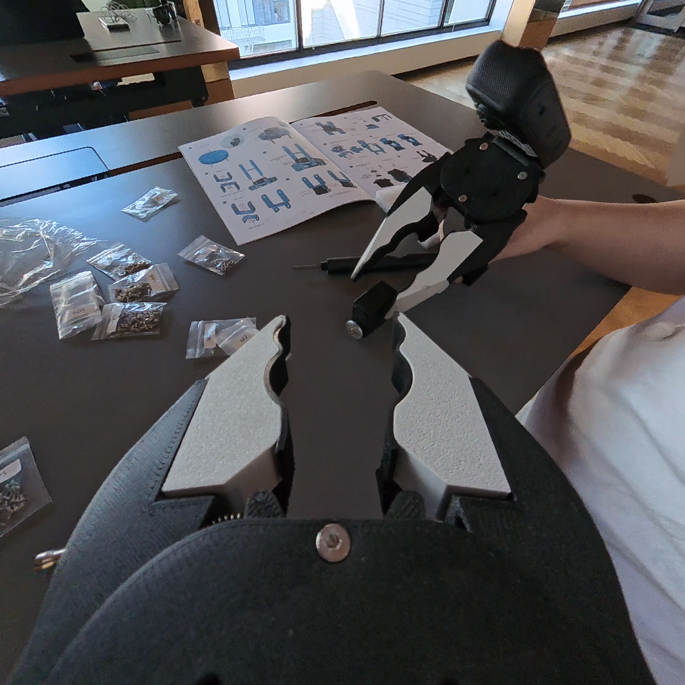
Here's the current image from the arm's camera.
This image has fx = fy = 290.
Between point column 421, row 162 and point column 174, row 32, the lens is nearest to point column 421, row 162.
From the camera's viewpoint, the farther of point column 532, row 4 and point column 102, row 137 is point column 532, row 4.
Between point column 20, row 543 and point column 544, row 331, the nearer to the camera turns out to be point column 20, row 543.
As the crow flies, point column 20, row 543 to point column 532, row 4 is 276 in.
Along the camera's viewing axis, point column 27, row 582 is 7 in out.
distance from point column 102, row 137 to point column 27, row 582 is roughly 24 in
